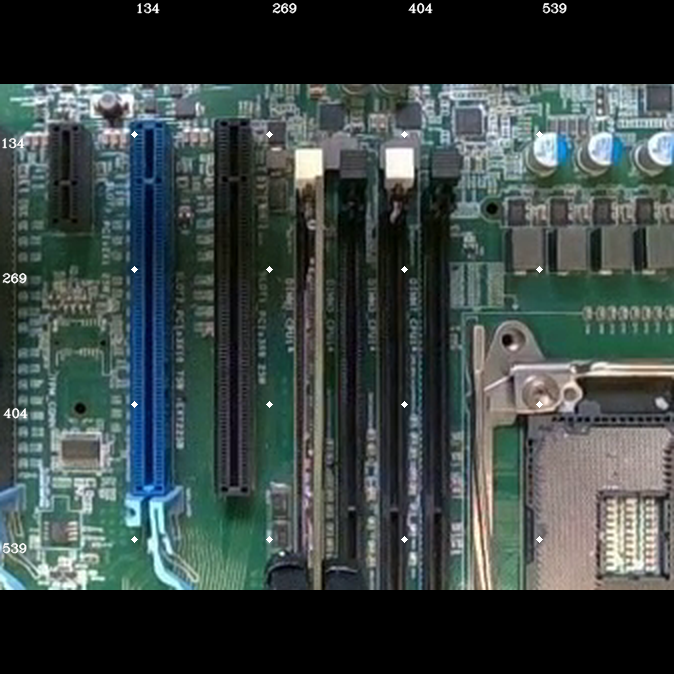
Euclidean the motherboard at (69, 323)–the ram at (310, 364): 62 mm
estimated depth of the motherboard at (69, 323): 192 mm
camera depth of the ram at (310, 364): 192 mm
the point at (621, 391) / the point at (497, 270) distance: 41 mm
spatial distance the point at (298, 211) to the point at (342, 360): 38 mm
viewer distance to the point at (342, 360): 193 mm
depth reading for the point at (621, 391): 198 mm
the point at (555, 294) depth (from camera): 198 mm
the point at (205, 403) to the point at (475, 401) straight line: 66 mm
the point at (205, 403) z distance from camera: 193 mm
